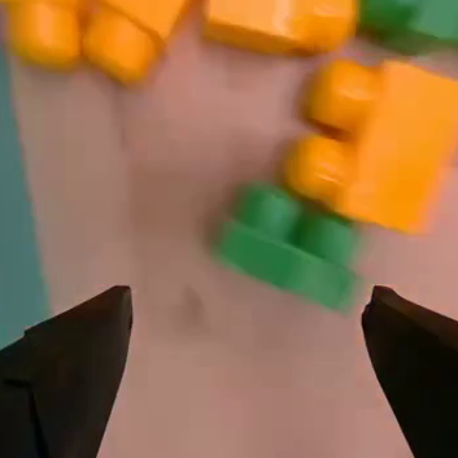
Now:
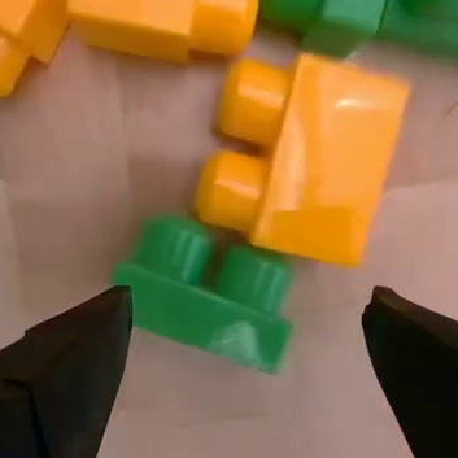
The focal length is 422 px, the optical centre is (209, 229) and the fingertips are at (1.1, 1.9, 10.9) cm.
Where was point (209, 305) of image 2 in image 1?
[293, 257]
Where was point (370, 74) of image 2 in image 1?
[446, 78]
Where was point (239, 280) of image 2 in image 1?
[322, 240]
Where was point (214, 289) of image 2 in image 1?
[300, 245]
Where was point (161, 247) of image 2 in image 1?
[260, 210]
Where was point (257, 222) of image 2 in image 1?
[341, 196]
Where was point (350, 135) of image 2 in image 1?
[425, 130]
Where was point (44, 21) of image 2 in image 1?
[180, 21]
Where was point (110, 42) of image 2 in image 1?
[228, 38]
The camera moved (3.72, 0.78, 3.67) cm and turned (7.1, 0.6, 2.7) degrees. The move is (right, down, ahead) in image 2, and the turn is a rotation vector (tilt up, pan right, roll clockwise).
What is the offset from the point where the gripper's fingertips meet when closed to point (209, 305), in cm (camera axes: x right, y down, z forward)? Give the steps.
Same point in image 1: (293, 257)
Lens distortion: small
Corrected for the turn = (293, 257) rotated by (-7.1, -0.6, -2.7) degrees = (292, 306)
Shift in x = 292 − 209 = 83 px
Pixels from centre = 292 − 209 = 83 px
Depth = (focal length × move right − pixels from centre × move ahead) / shift = (422 × 3.72 − 83 × 3.67) / 83 = (1569.84 − 304.61) / 83 = 1265.23 / 83 = 15.2 cm
Right of the camera = (x − centre x) × depth / focal length = (209 − 209) × 15.2 / 422 = 0.0 cm
Down from the camera = (y − centre y) × depth / focal length = (305 − 229) × 15.2 / 422 = 2.7 cm
From the fingertips = (right, down, depth) − fingertips = (0.0, 2.7, 15.2) − (1.1, 1.9, 10.9) = (-1.1, 0.8, 4.3) cm
Between the fingers? no
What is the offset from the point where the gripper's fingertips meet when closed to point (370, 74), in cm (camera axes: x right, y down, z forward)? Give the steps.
Same point in image 1: (446, 78)
Lens distortion: small
Corrected for the turn = (446, 78) rotated by (-7.1, -0.6, -2.7) degrees = (426, 125)
Shift in x = 426 − 370 = 56 px
Pixels from centre = 426 − 209 = 217 px
Depth = (focal length × move right − pixels from centre × move ahead) / shift = (422 × 3.72 − 217 × 3.67) / 56 = (1569.84 − 796.39) / 56 = 773.45 / 56 = 13.8 cm
Right of the camera = (x − centre x) × depth / focal length = (370 − 209) × 13.8 / 422 = 5.3 cm
Down from the camera = (y − centre y) × depth / focal length = (74 − 229) × 13.8 / 422 = -5.1 cm
From the fingertips = (right, down, depth) − fingertips = (5.3, -5.1, 13.8) − (1.1, 1.9, 10.9) = (4.2, -7.0, 2.9) cm
Between the fingers? no
